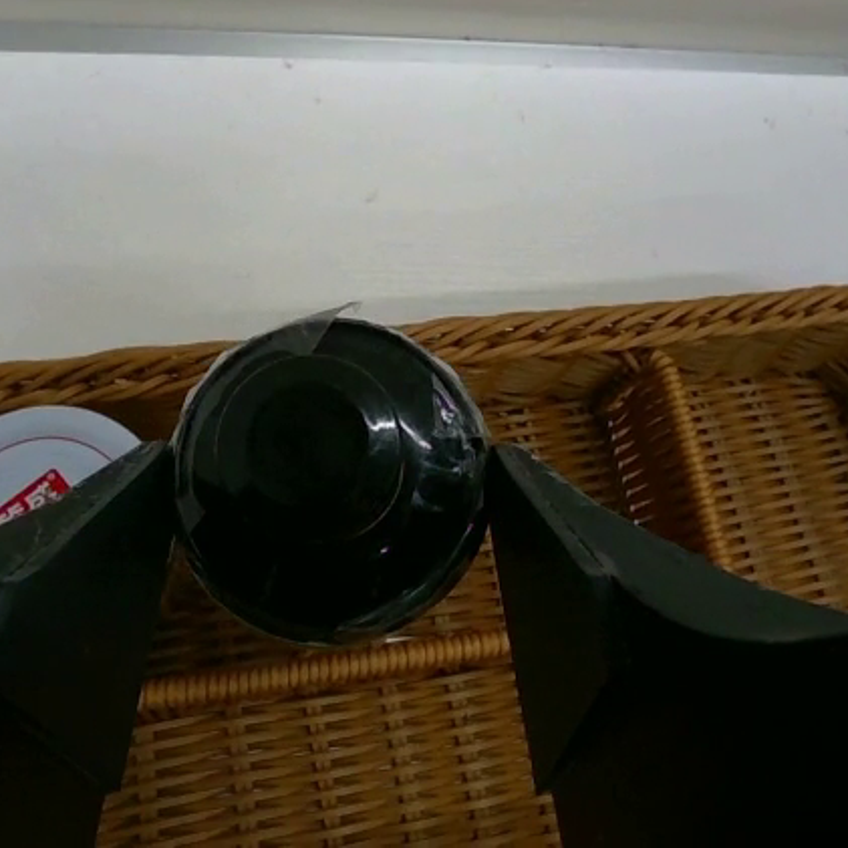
The black-capped bottle at [327, 446] is approximately 54 mm in width.
Between the wicker tray at [734, 466] and the white-lidded jar at [9, 486], the nearer to the camera turns out to be the white-lidded jar.
As far as I can tell, the black-capped bottle at [327, 446] is 131 mm from the camera.
